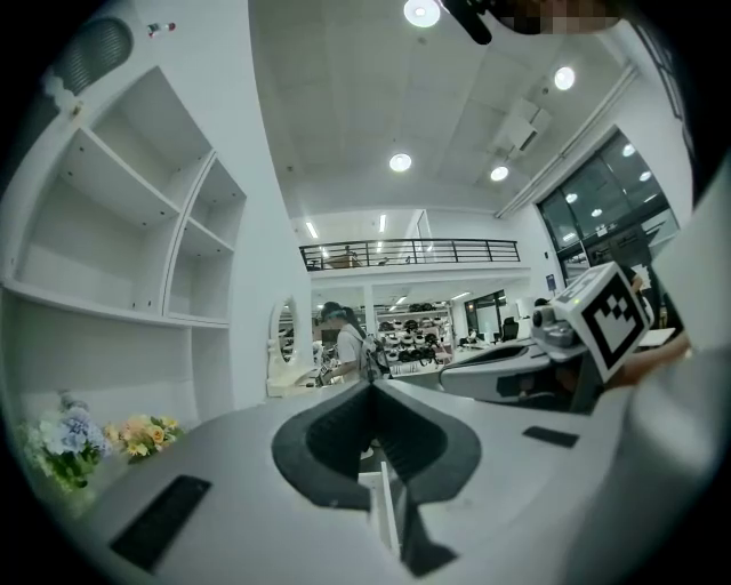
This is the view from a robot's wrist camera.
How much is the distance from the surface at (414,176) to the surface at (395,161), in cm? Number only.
129.8

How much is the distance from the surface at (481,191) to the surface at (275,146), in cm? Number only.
649.0

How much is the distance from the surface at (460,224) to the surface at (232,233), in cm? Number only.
593.2

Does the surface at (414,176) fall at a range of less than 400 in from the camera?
Yes.

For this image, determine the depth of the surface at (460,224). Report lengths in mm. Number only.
4924

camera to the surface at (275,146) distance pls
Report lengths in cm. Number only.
334.1

